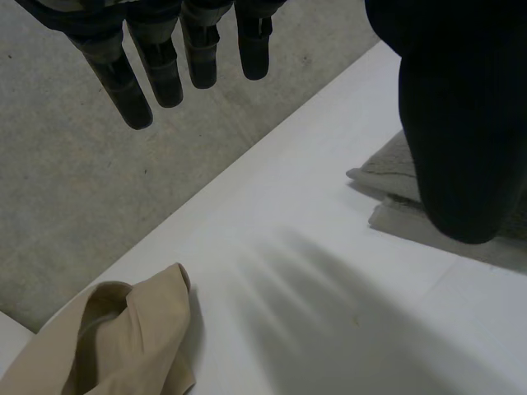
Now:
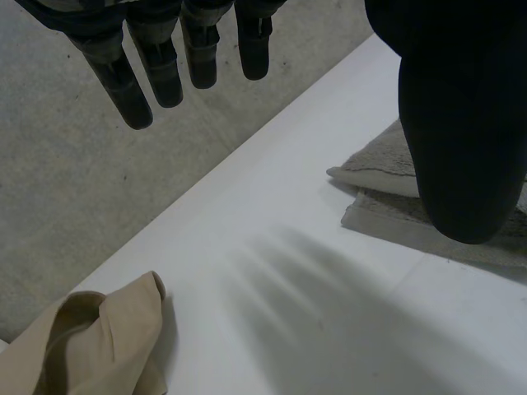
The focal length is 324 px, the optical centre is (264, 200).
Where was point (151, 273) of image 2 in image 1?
[177, 265]
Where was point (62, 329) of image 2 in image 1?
[91, 318]
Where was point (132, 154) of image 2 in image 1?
[152, 148]
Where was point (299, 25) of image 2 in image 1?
[320, 18]
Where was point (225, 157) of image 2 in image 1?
[244, 152]
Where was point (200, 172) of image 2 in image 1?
[219, 167]
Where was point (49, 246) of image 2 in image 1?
[71, 238]
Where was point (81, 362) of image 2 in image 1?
[111, 351]
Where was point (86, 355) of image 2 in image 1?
[116, 345]
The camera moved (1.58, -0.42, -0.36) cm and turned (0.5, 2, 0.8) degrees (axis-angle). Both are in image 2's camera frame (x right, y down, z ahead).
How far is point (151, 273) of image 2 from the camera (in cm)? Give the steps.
Match in image 1: (177, 265)
Lens distortion: small
With the camera's turn undone = (177, 265) rotated by (-0.5, -2, -0.8) degrees = (166, 270)
Disparity in x = 166 - 151 = 15 px
Pixels from centre = 166 - 264 = -98 px
Depth = (focal length * move right - pixels from centre * move ahead) / disparity = (324 * 1.58 - (-98) * (-0.36)) / 15 = (511.92 - 35.28) / 15 = 476.64 / 15 = 31.8 cm
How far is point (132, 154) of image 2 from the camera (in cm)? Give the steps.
Match in image 1: (152, 148)
Lens distortion: small
With the camera's turn undone = (152, 148) rotated by (-0.5, -2, -0.8) degrees = (139, 152)
Disparity in x = 139 - 132 = 7 px, too small to triangulate
Depth: about 62.9 cm
